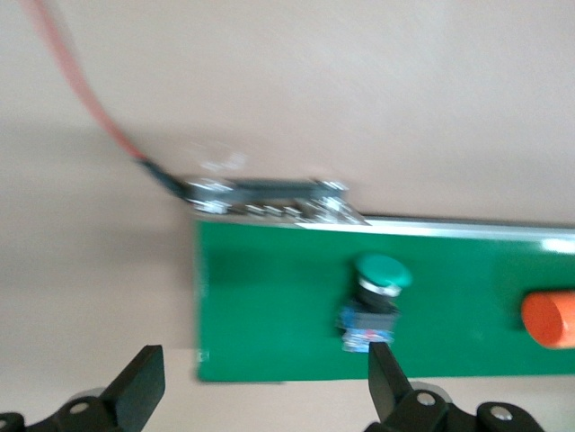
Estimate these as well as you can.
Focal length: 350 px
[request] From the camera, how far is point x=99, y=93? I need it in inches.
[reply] 11.1 inches
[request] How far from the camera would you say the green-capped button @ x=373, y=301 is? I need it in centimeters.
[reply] 28.5 centimeters
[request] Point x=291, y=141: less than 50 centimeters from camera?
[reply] Yep
